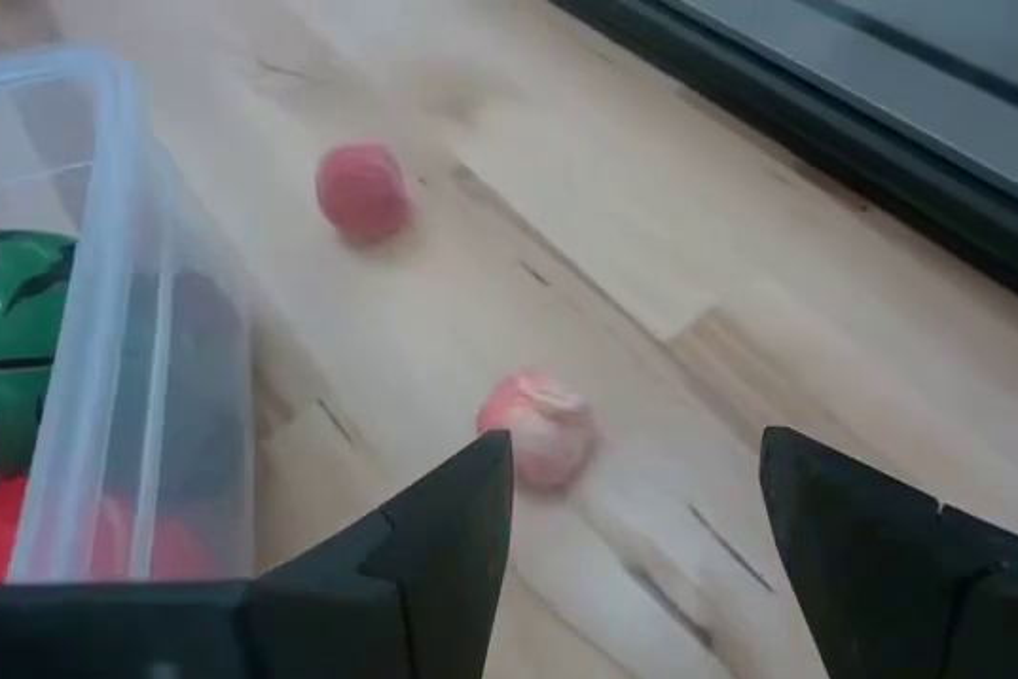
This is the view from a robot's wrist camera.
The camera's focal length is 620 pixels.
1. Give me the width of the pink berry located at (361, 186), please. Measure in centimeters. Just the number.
3.0
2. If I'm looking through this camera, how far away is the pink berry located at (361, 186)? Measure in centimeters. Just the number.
21.3
